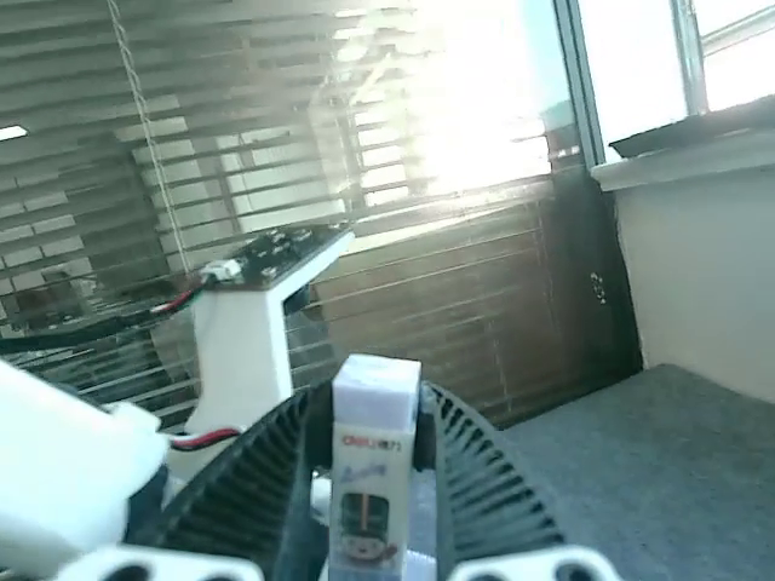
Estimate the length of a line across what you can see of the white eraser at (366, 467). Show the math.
Real span ≈ 1.7 cm
Edges: (332, 467), (412, 469)
Span in the image = √((412 − 332)² + (469 − 467)²) = 80 px
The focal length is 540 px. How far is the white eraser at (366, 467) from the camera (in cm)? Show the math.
Distance from the camera = focal length × real span / span in the image = 540 × 1.7 / 80 = 11.5 cm
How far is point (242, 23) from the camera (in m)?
0.587
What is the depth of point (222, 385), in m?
0.156
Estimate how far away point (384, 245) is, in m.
0.654
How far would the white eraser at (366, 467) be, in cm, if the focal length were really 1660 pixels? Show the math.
Distance from the camera = focal length × real span / span in the image = 1660 × 1.7 / 80 = 35.3 cm
